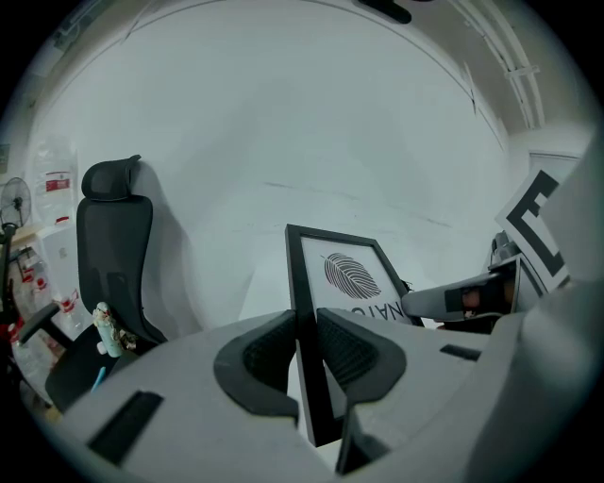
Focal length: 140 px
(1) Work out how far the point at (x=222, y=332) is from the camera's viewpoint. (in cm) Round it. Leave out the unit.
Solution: 7
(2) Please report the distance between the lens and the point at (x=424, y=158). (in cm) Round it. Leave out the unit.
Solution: 47
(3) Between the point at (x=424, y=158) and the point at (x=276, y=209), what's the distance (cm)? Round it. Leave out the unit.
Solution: 68
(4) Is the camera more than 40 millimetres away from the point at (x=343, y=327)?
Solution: Yep.
